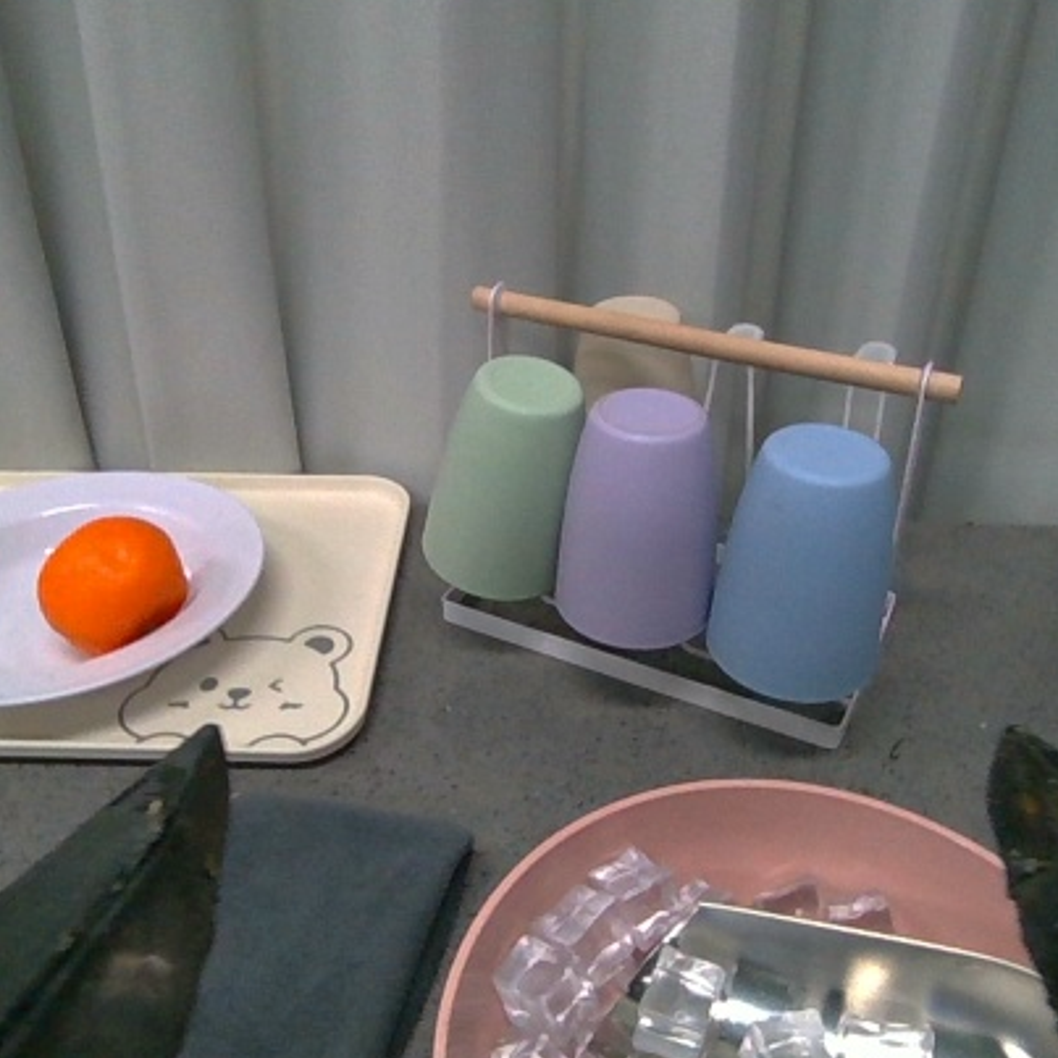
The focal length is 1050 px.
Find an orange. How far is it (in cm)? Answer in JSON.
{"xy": [114, 578], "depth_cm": 54.7}
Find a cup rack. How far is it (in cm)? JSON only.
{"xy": [686, 676], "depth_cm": 53.7}
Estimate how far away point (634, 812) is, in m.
0.346
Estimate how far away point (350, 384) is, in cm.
70.3
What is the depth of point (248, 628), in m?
0.599
